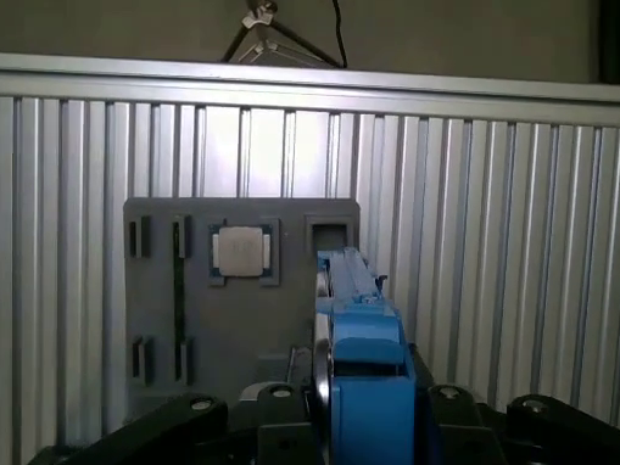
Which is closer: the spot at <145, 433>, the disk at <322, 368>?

The spot at <145, 433> is closest.

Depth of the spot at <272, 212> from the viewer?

Maybe 42.0 cm.

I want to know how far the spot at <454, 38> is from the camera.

It's 117.9 cm away.

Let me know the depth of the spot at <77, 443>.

It's roughly 44.8 cm from the lens.

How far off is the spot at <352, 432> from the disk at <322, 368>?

It's about 2.0 cm.

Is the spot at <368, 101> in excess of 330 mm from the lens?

Yes.

